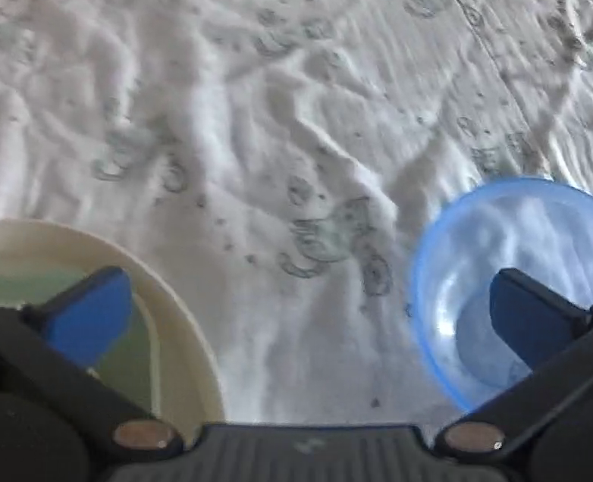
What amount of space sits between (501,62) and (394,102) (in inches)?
3.13

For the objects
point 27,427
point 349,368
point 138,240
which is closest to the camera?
point 27,427

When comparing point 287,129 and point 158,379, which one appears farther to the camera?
point 287,129

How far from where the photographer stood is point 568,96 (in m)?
0.295

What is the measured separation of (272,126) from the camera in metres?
0.278

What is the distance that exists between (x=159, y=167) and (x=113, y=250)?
0.195ft

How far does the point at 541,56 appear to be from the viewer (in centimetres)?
31.2

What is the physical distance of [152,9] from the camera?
0.317 metres

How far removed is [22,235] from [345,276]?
0.142m

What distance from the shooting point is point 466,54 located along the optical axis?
1.015 feet

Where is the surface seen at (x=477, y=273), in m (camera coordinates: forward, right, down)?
(0.245, 0.081, 0.016)

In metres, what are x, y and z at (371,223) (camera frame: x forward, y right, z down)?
(0.254, 0.034, -0.007)

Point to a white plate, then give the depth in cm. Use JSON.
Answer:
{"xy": [22, 247], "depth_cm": 22.8}

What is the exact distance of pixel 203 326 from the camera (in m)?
0.230

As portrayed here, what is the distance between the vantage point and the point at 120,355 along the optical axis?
20.9cm

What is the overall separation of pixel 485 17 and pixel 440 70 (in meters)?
0.065

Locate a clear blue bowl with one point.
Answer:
(529, 241)

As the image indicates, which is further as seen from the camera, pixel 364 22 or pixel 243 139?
pixel 364 22

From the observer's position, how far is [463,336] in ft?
0.761
